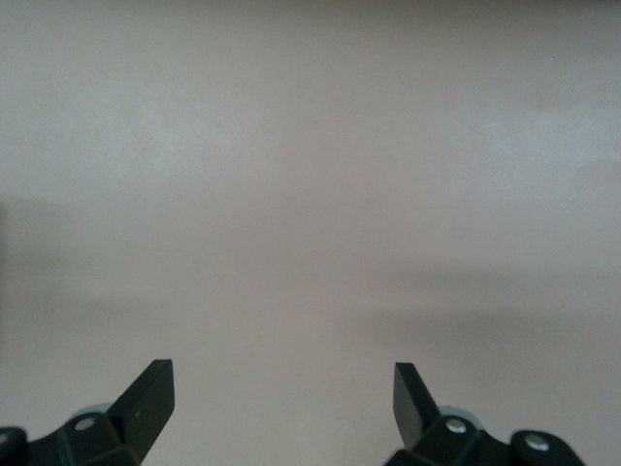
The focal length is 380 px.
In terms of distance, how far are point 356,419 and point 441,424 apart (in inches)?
21.01

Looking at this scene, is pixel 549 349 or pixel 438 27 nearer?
pixel 438 27

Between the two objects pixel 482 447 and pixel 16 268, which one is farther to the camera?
pixel 16 268

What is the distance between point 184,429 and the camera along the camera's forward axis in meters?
0.585

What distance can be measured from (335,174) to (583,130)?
14.16 inches

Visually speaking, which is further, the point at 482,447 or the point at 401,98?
the point at 401,98

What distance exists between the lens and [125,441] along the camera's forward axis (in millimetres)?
114

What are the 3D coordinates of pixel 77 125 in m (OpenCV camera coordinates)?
(-0.339, -0.156, 0.534)

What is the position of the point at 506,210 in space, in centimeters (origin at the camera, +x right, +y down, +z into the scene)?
(28.3, -3.5, 54.5)

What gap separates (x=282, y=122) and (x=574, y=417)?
0.633 m

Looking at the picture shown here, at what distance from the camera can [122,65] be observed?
52.5 cm

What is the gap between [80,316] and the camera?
0.567 metres

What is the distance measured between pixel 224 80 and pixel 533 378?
2.099 feet

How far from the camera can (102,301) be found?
0.564 metres

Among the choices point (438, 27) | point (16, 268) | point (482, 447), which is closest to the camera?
point (482, 447)

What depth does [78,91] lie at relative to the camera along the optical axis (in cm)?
52.9

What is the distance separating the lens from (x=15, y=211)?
549 millimetres

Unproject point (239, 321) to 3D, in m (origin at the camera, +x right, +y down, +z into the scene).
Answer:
(-0.111, 0.132, 0.566)

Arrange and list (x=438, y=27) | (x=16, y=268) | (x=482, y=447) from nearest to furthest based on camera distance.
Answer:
(x=482, y=447) < (x=438, y=27) < (x=16, y=268)

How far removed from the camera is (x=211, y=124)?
1.749 ft

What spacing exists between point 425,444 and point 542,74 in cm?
58.7

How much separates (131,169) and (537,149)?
1.919 ft

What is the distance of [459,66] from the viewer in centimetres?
52.2
